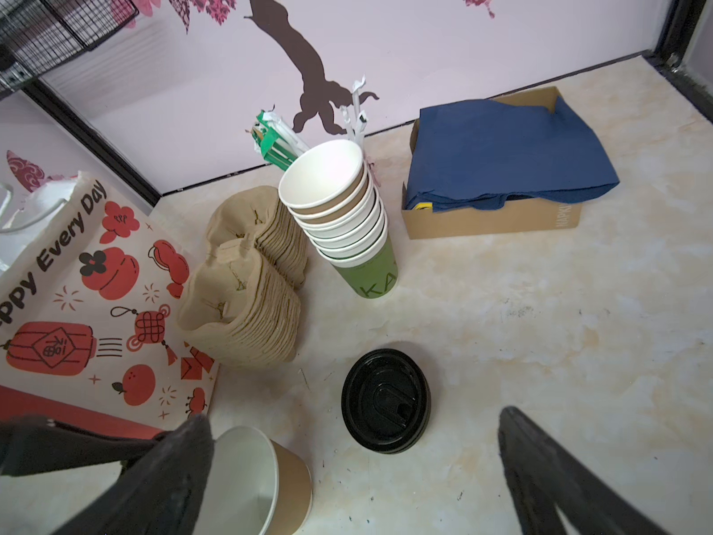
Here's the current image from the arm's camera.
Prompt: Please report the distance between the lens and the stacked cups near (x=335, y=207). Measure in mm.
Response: 269

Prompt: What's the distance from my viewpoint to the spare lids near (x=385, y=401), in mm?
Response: 313

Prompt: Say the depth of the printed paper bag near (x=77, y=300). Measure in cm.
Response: 29.8

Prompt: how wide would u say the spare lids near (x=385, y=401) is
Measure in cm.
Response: 9.3

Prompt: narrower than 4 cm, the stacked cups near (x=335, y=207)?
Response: no

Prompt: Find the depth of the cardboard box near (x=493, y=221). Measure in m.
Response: 0.378

